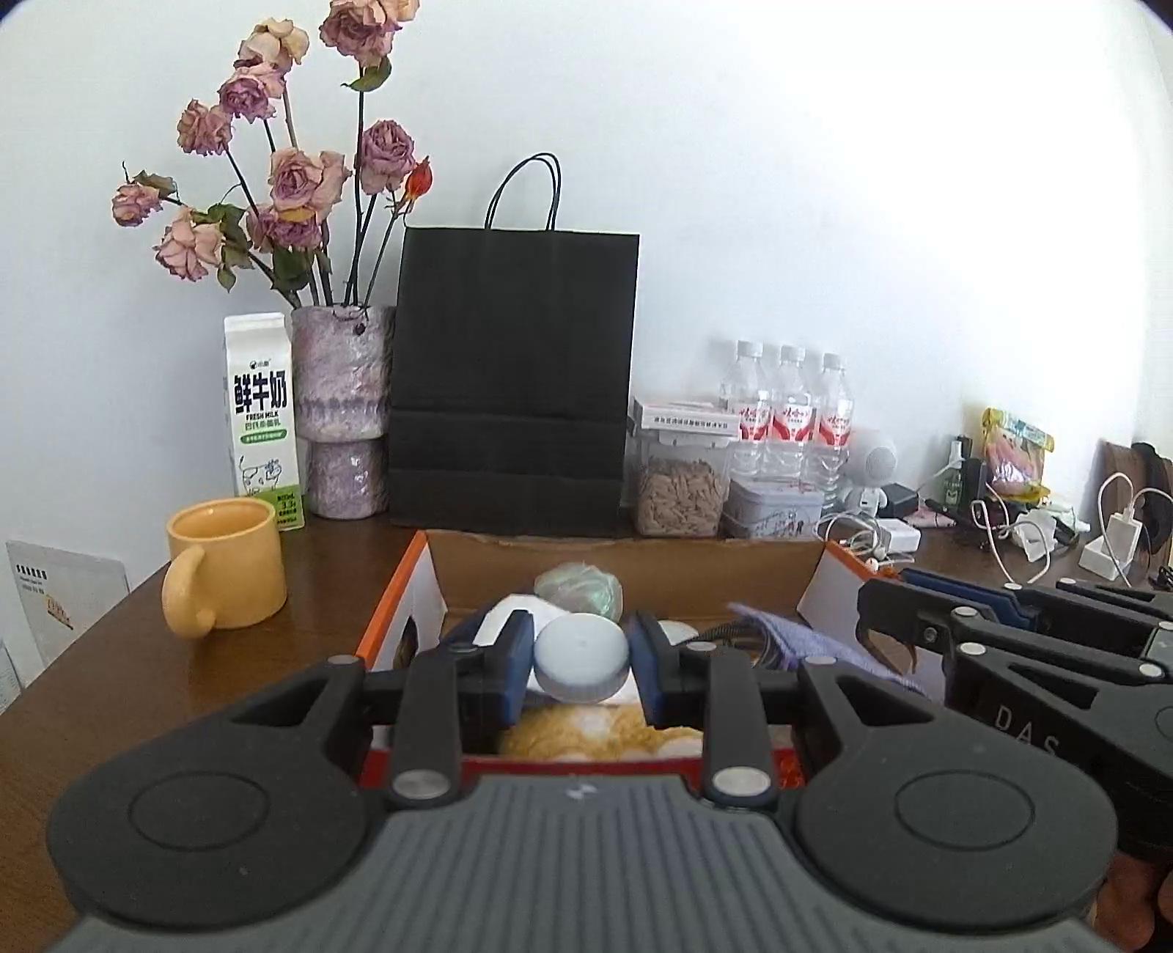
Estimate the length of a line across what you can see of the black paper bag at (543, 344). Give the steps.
Actual size: about 25.1 cm
Endpoints: (394, 334), (630, 350)
Apparent size = sqrt((630 - 394)^2 + (350 - 334)^2) = 237 px
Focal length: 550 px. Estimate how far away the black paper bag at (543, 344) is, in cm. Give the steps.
Distance = focal length * actual size / apparent size = 550 * 25.1 / 237 = 58.2 cm
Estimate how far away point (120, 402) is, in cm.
62.1
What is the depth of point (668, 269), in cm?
64.8
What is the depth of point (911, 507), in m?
0.707
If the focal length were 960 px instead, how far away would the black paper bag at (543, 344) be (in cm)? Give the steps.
Distance = focal length * actual size / apparent size = 960 * 25.1 / 237 = 101.7 cm
